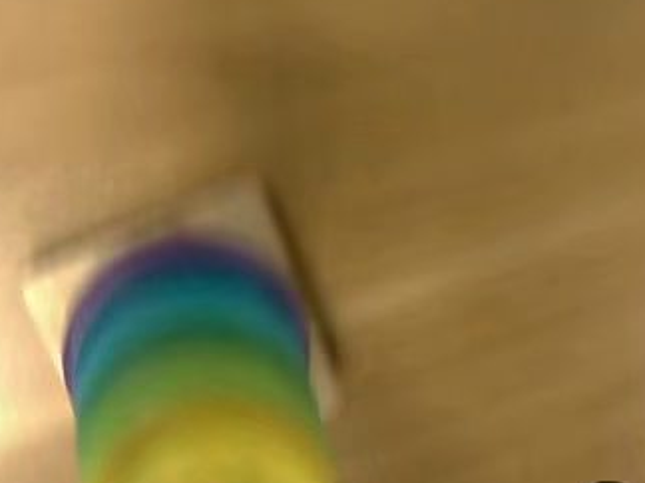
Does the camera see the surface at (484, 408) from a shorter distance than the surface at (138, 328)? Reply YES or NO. NO
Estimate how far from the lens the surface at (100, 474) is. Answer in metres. 0.146 m
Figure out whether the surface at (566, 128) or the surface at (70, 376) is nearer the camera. the surface at (70, 376)
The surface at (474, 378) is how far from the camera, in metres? 0.302 m
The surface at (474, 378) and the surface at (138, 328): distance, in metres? 0.155 m
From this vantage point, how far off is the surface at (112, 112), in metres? 0.257 m
